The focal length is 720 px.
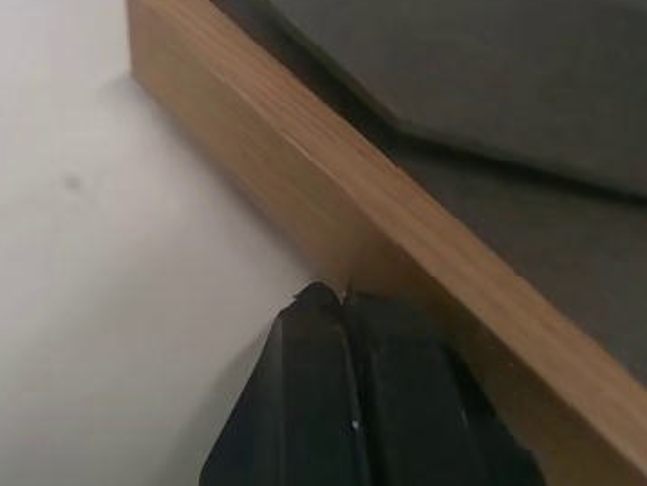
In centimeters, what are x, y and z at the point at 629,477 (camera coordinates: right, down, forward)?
(3.5, 2.7, 8.3)

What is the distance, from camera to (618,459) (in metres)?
0.084

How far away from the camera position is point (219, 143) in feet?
0.365

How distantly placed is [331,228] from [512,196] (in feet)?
0.087

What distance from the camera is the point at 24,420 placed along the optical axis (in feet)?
0.315

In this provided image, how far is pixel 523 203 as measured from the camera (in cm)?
10.3

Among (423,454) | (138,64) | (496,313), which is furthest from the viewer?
(138,64)

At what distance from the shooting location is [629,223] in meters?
0.105

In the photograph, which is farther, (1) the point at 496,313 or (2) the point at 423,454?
(1) the point at 496,313

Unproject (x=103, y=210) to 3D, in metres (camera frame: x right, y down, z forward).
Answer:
(-0.036, -0.005, 0.116)

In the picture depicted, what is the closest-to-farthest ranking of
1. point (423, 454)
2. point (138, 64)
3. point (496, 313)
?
point (423, 454), point (496, 313), point (138, 64)

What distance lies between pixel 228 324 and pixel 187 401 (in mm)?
13

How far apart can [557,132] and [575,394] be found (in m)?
0.041

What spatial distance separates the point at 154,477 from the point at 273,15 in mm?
70

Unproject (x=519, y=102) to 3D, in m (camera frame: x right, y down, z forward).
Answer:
(0.029, -0.021, 0.109)

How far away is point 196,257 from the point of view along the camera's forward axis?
11.3cm

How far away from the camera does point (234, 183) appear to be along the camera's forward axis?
11.5 cm

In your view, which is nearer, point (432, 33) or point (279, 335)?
point (279, 335)

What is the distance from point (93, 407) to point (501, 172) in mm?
67

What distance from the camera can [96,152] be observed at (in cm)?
12.2

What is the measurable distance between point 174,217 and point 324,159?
33 mm

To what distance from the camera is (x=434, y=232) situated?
94mm
